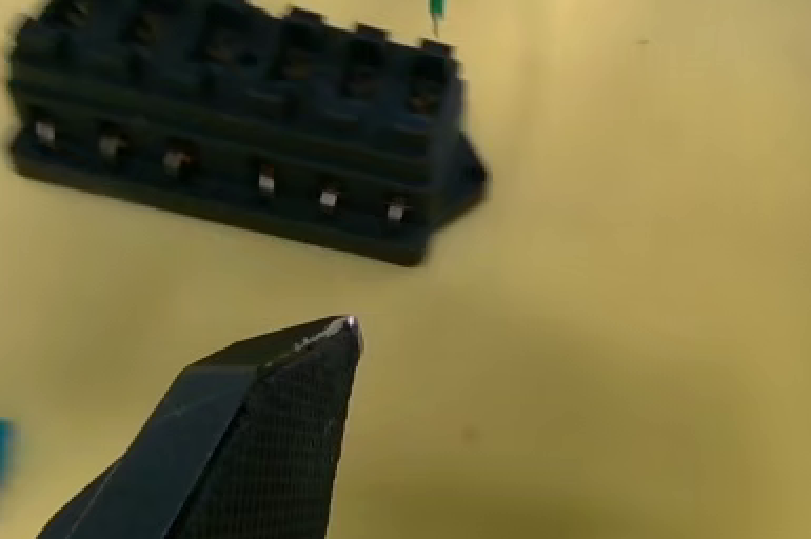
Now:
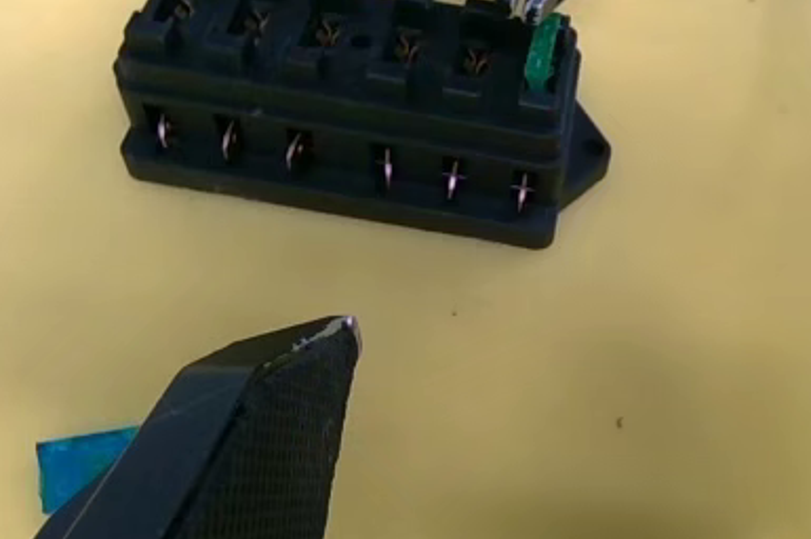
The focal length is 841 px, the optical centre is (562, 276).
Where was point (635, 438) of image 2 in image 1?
[508, 457]
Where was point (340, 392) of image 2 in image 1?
on the gripper
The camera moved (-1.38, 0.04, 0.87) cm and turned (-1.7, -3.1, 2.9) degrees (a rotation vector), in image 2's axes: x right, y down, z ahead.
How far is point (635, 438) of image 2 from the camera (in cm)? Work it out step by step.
Match in image 1: (508, 457)
Lens distortion: small
With the camera's turn undone = (508, 457) rotated by (1.7, 3.1, -2.9) degrees = (562, 432)
Parallax in x = 562 - 635 = -73 px
Pixels from centre = 562 - 562 = 0 px
Depth = (focal length * move right - pixels from centre * move ahead) / parallax = (841 * (-1.38) - 0 * 0.87) / (-73) = (-1160.58 - 0) / (-73) = -1160.58 / (-73) = 15.9 cm
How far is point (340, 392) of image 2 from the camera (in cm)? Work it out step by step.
Match in image 1: it moves with the camera, so can't triangulate
Estimated depth ≈ 9.7 cm
